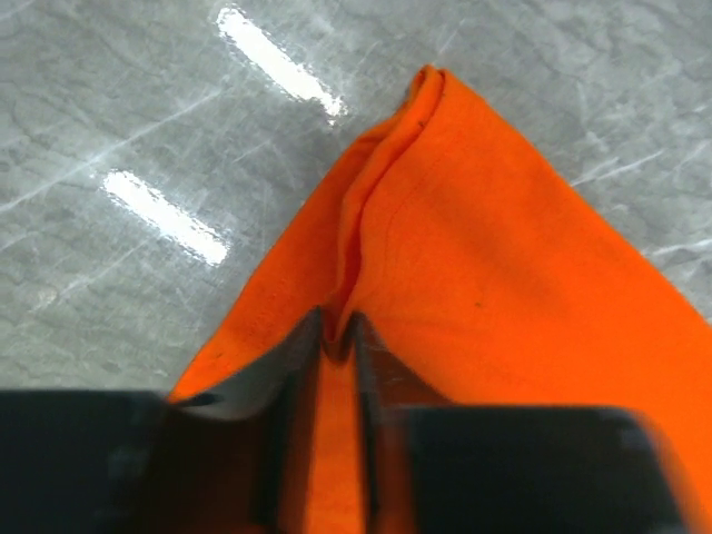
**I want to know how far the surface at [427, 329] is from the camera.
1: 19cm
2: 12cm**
1: 19cm

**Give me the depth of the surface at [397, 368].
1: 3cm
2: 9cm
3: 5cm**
2: 9cm

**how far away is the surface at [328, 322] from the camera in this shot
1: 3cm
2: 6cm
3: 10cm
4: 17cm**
4: 17cm

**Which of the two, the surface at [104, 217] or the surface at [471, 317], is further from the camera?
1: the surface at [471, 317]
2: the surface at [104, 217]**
1: the surface at [471, 317]

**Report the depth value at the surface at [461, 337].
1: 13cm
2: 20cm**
2: 20cm

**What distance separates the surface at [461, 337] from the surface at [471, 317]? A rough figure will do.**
1cm.

